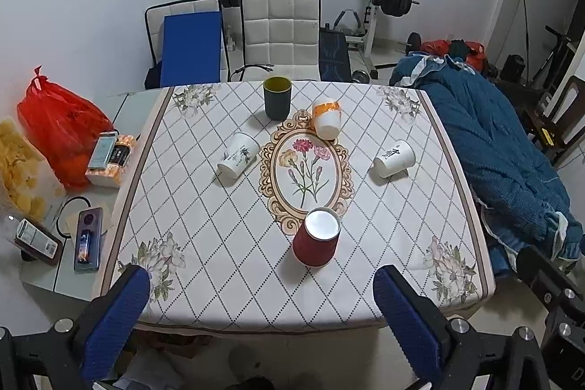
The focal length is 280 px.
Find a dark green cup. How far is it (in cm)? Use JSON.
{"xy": [277, 98], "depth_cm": 66.8}
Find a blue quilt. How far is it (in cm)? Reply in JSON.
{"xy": [495, 151], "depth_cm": 106.6}
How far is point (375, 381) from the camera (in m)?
0.905
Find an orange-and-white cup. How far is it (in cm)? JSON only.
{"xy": [326, 119], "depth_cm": 64.7}
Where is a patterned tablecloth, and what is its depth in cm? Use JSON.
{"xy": [213, 240], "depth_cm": 55.6}
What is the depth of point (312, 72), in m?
1.387
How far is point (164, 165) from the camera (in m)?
0.672
